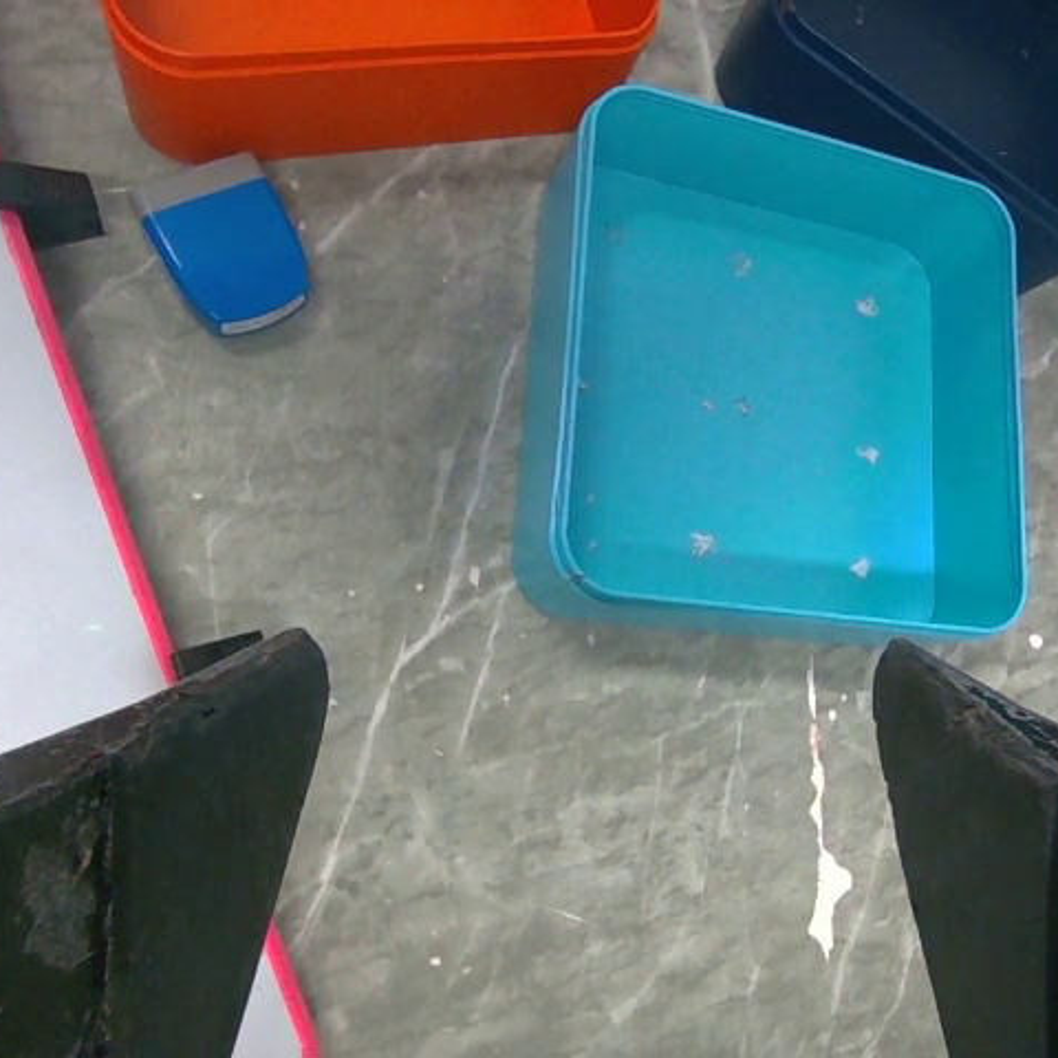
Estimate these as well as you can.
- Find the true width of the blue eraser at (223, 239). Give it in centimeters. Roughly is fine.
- 4 cm
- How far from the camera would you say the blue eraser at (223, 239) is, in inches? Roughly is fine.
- 12 in
